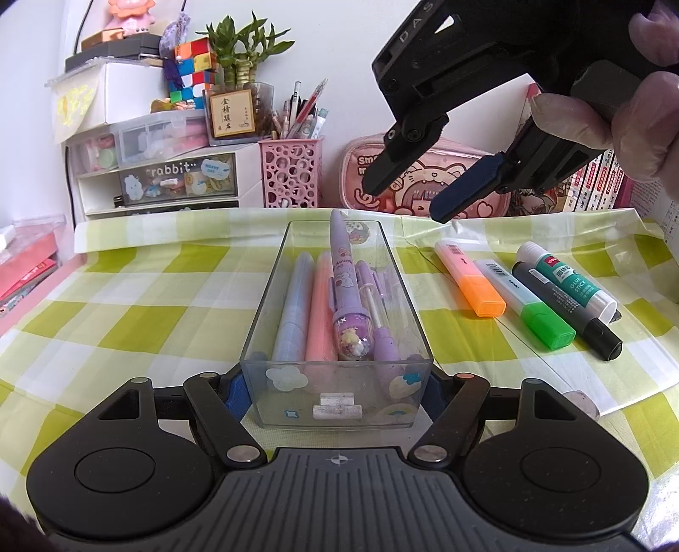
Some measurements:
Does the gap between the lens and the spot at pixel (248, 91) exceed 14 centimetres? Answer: yes
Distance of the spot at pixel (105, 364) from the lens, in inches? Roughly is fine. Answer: 6 inches
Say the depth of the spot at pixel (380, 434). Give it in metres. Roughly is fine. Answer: 0.13 metres
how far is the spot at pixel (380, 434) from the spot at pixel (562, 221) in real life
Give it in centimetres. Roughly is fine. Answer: 32 centimetres
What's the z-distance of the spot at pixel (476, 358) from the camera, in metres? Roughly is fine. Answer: 0.18 metres
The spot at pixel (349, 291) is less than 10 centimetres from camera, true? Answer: no
